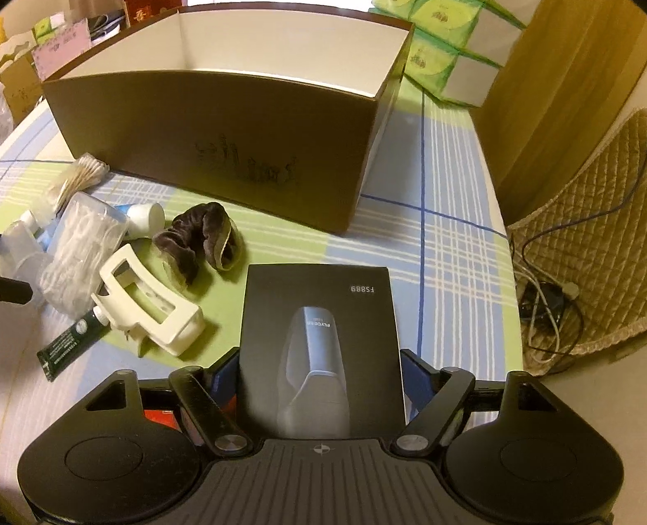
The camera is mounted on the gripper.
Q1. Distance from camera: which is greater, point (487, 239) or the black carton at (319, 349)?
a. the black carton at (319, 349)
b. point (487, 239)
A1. b. point (487, 239)

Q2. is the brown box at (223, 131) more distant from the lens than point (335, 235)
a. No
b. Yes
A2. a. No

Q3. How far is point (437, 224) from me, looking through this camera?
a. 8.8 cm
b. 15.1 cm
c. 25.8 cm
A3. c. 25.8 cm

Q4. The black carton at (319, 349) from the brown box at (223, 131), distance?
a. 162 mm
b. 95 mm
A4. a. 162 mm

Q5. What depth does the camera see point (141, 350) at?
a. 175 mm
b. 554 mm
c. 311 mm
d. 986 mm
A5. a. 175 mm

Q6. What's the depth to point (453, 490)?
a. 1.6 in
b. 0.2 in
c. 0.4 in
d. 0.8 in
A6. a. 1.6 in

